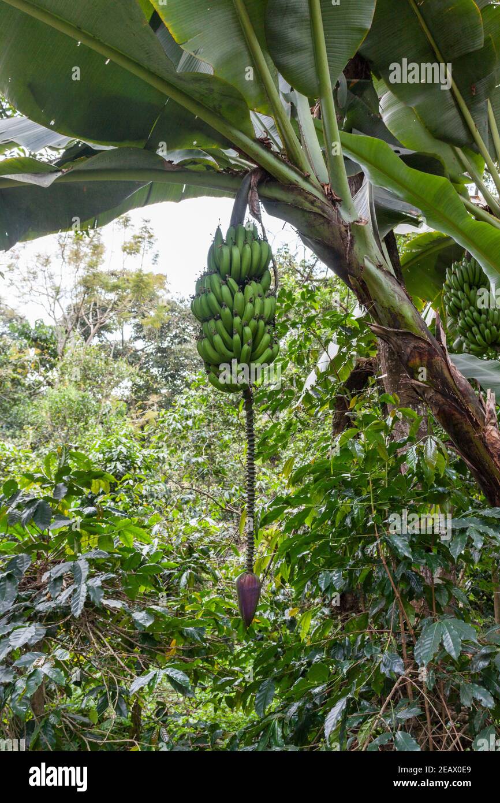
Operator: Is the banana stem at (250, 479) at less than 7 metres from the camera? (Y/N)
Robot: Y
Operator: Could you work out the distance between the banana stem at (250, 479) and the green banana bunch at (236, 306)? Give it in metres. Number only.
Robot: 0.73
Operator: Quick check: how far is the spot at (28, 505) from the spot at (29, 60)? Give it in metres. Number only.
Robot: 2.13
Operator: Is distance camera to the spot at (29, 60) smaller than 5.8 metres? (Y/N)
Robot: Y
Operator: Find the real distance, not the image one, between the spot at (280, 52) and the spot at (75, 93). Give it in metres. Number only.
Robot: 1.03
Operator: Check which of the spot at (28, 505) and the green banana bunch at (236, 306) is farther from the camera.
Robot: spot at (28, 505)
Operator: How much distance separates the camera from the spot at (280, 52)? Give it in metres. Number only.
Robot: 3.37
Operator: Find the depth of the spot at (75, 93). Give it in metres. Number only.
Robot: 3.57
